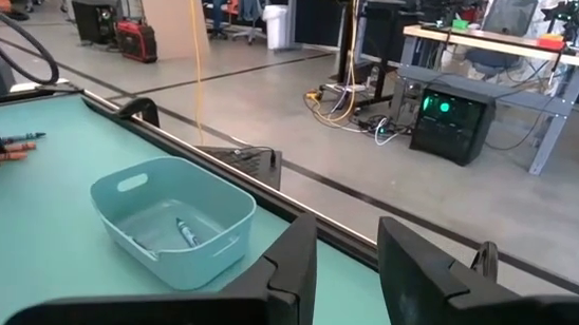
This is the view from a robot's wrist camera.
Input: Imagine wiping the image blank with a sideways stroke beginning at the left border. Does the blue-grey crayon near (186, 233) vanish ahead of the centre point? Return JSON.
Output: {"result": "yes"}
Input: Suppose a camera move to centre the blue-grey crayon near (186, 233) is too small. Which side of centre will the blue-grey crayon near (186, 233) still be on, left or right? Return JSON.
Output: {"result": "left"}
